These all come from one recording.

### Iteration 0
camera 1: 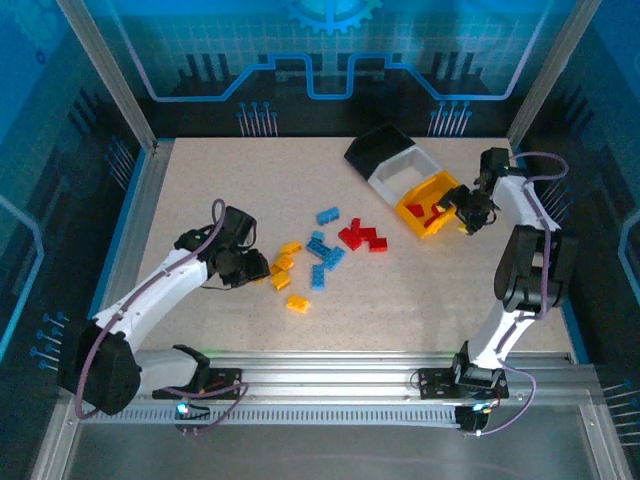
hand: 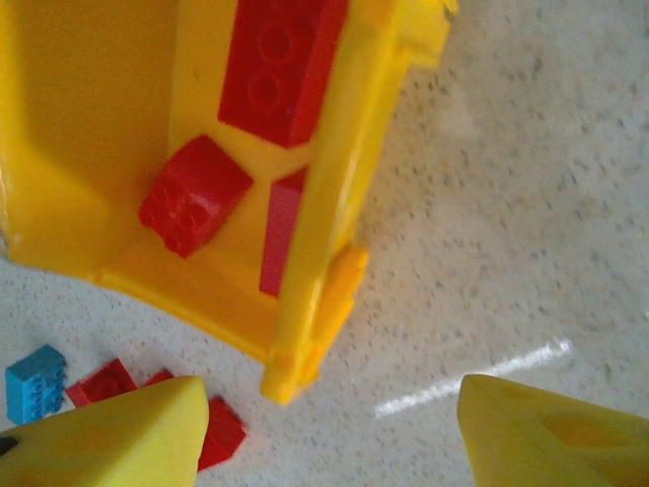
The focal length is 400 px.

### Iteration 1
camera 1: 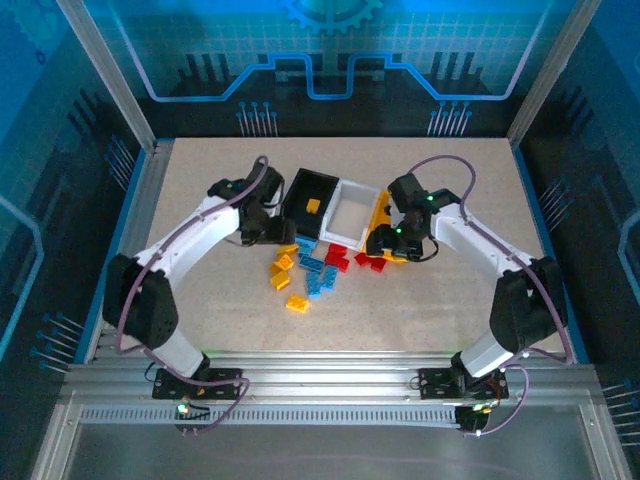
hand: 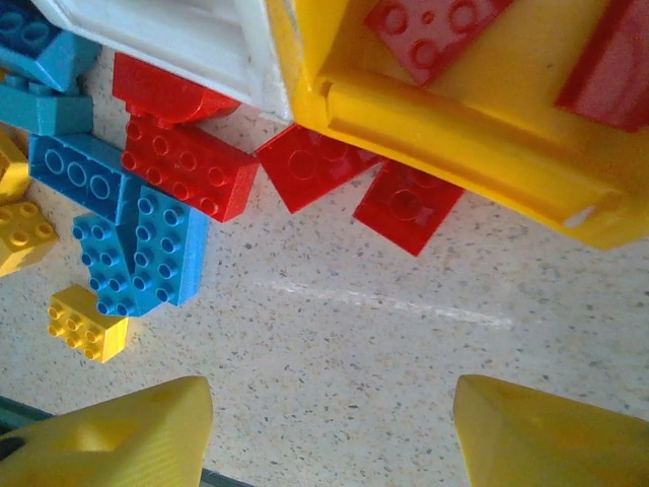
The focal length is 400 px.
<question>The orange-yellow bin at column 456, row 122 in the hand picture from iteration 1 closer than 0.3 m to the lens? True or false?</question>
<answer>true</answer>
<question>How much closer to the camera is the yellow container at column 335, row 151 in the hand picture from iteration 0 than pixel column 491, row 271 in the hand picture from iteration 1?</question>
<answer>0.094 m</answer>
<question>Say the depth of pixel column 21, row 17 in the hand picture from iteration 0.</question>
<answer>~0.114 m</answer>
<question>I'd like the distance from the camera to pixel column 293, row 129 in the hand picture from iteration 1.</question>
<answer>~0.162 m</answer>
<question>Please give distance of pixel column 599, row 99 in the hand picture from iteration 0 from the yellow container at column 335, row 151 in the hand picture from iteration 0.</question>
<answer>~0.098 m</answer>
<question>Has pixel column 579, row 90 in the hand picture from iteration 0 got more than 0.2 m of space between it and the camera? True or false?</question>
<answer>false</answer>
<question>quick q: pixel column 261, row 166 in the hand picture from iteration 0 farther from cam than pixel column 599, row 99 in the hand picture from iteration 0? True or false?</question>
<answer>true</answer>
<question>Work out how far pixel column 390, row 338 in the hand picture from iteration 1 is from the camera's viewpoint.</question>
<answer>~0.206 m</answer>
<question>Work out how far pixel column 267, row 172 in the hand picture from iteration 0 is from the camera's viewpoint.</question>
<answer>~0.177 m</answer>
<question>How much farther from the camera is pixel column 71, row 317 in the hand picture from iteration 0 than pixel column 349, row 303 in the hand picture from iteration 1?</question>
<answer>0.077 m</answer>
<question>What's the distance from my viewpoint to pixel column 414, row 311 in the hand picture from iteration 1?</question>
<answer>~0.196 m</answer>
